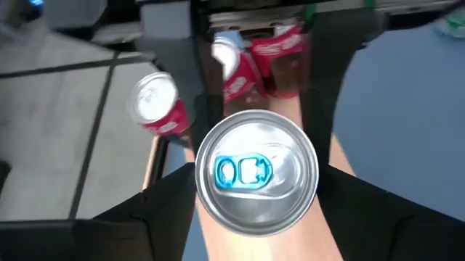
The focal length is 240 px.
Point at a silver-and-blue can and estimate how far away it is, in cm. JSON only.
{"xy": [257, 162], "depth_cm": 10.0}
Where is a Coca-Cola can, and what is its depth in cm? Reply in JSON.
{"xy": [244, 93], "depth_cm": 23.3}
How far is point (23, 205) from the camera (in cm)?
172.3
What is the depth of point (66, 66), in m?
2.111
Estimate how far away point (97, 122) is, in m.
1.791
